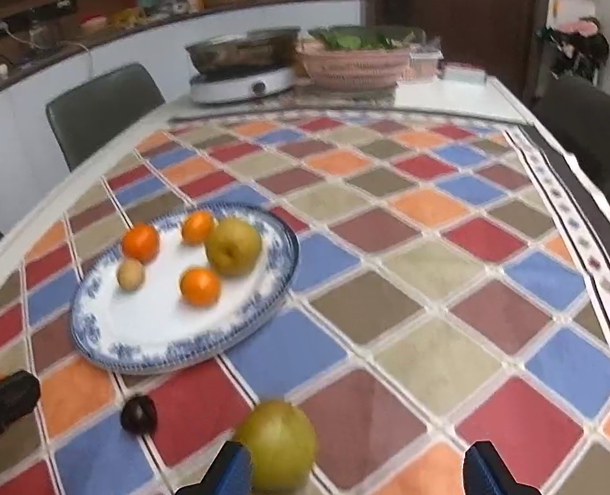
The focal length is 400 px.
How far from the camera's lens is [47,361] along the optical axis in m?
0.292

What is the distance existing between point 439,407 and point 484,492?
0.502 feet

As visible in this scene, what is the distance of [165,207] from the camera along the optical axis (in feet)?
1.555

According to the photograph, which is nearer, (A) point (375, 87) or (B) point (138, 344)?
(B) point (138, 344)

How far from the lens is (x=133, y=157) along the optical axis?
0.658 meters

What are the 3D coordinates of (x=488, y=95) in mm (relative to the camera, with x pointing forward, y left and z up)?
(840, -412, 385)

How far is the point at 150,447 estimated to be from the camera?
21.9cm

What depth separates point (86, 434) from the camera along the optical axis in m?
0.230

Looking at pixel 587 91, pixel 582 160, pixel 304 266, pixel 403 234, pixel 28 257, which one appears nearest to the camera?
pixel 304 266

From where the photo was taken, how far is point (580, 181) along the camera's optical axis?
0.469 meters

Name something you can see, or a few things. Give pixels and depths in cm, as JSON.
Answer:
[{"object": "blue-and-white plate", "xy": [143, 340], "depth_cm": 29.1}, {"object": "yellow pear", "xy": [233, 246], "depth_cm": 32.1}, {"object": "steel pan", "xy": [240, 62], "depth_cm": 78.4}]

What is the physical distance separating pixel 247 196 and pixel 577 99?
2.213ft

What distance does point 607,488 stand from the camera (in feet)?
0.511

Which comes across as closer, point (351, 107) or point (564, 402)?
point (564, 402)

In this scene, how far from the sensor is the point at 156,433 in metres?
0.228

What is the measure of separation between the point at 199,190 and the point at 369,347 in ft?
1.069

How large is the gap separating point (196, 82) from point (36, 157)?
2.081ft

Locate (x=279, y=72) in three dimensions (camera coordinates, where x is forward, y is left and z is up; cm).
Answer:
(81.1, 6.3, 38.3)
